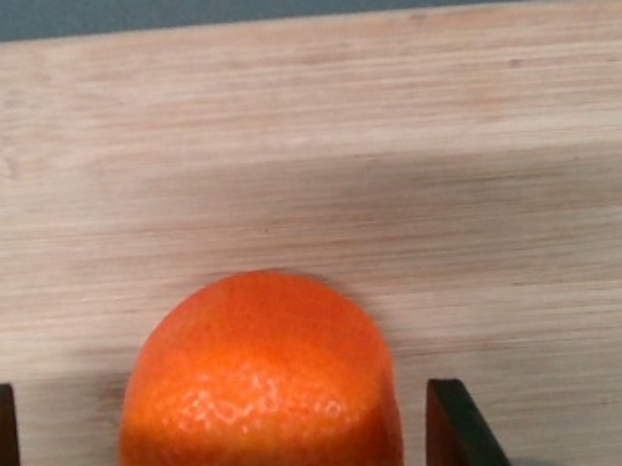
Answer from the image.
how far between pixel (311,147) and pixel (621,102)
(Unit: cm) Answer in JSON. Answer: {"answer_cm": 7.9}
Pixel (77,310): more than 50 cm from the lens or not? Answer in JSON. Answer: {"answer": false}
What is the depth value of pixel (68,202) (cm)? Answer in JSON. Answer: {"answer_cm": 17.9}
what is distance of pixel (621,102) to the camera
(Unit: cm) Answer in JSON. Answer: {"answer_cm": 17.8}
Estimate the real-world distance between pixel (68,202) and pixel (69,240). (Unit: cm) Answer in JSON. Answer: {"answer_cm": 1.0}
Estimate the camera's range to pixel (452,115). (Unit: cm) Answer in JSON. Answer: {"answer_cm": 17.7}
